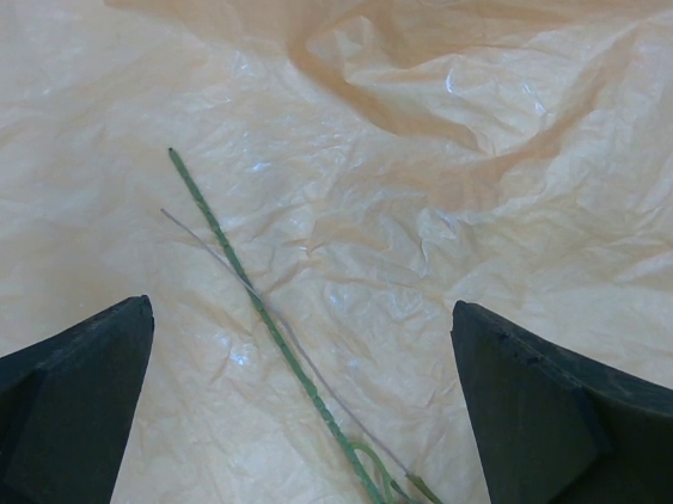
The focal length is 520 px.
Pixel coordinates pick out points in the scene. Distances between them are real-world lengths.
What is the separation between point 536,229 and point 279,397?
0.674 ft

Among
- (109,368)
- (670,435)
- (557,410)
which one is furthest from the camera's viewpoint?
(109,368)

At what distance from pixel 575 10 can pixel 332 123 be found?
0.166m

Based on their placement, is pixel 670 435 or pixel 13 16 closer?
pixel 670 435

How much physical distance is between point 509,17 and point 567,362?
0.274 m

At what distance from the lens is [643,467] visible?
2.66 inches

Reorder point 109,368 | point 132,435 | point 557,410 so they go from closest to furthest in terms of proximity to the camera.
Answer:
point 557,410, point 109,368, point 132,435

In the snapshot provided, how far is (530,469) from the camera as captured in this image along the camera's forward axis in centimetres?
10.1

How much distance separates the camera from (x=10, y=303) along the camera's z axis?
307mm

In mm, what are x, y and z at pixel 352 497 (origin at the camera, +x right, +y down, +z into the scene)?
(9, 157, 332)

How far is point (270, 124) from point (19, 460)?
306 mm

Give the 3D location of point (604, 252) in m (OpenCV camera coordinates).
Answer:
(0.189, 0.000, 0.375)

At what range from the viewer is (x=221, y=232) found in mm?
345

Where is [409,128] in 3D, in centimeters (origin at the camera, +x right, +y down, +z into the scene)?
(5.0, -8.6, 36.1)

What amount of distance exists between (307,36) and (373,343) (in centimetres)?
20.7

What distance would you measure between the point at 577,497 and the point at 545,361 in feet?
0.077

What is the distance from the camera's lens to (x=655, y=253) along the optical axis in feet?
1.242

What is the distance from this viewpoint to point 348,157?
0.366 meters

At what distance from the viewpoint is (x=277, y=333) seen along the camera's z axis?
0.340 meters

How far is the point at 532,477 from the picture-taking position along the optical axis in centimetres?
9.9

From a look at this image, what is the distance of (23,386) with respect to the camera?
0.266 feet

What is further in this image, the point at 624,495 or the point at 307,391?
the point at 307,391
